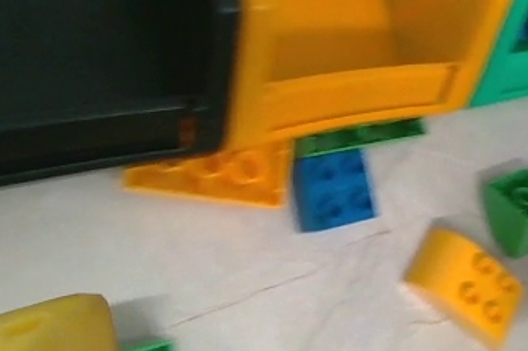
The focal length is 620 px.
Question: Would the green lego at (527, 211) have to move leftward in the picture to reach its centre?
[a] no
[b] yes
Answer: [b]

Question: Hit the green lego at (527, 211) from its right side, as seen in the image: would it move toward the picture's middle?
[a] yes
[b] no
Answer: [a]

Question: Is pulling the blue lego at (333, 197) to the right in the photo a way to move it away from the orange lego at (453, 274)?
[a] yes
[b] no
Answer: [b]

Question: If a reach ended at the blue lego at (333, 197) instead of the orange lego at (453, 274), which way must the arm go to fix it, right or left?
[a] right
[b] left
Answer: [a]

